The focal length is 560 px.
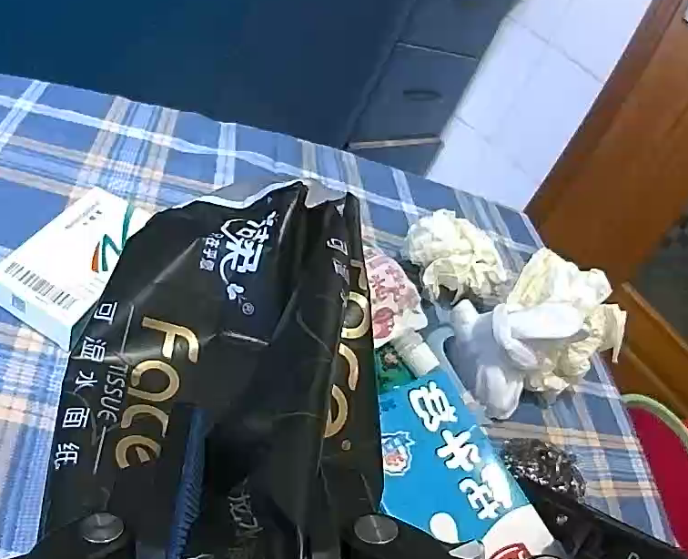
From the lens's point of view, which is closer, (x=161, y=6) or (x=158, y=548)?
(x=158, y=548)

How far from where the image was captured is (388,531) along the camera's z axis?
0.081 meters

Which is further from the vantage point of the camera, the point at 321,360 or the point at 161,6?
the point at 161,6

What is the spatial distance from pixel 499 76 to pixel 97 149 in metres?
1.164

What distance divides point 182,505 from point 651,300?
4.215ft

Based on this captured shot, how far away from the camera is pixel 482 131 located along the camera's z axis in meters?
1.354

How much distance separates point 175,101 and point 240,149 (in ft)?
1.257

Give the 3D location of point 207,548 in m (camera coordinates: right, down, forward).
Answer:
(-0.024, 0.051, 0.094)

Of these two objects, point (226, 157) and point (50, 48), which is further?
point (50, 48)

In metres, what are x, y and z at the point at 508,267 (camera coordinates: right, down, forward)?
(0.138, -0.010, 0.456)

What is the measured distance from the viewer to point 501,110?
130.6 cm

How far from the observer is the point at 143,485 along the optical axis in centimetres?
8.4

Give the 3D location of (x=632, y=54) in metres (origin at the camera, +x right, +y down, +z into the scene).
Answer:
(0.639, -0.467, 1.024)

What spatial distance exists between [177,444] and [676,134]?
1194 millimetres

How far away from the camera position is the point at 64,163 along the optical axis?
31.2cm

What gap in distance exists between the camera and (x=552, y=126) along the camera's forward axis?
4.059ft

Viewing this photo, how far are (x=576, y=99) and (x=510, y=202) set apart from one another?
31.2cm

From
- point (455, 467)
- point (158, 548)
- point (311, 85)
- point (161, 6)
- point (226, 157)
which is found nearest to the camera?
point (158, 548)

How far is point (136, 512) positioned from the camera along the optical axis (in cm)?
7.8

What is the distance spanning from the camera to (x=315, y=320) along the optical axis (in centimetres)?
13.7

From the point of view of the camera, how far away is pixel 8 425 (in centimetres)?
18.9

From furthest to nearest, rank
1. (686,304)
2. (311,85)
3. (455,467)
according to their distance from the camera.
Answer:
(686,304)
(311,85)
(455,467)

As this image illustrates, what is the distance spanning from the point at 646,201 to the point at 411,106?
0.558 metres
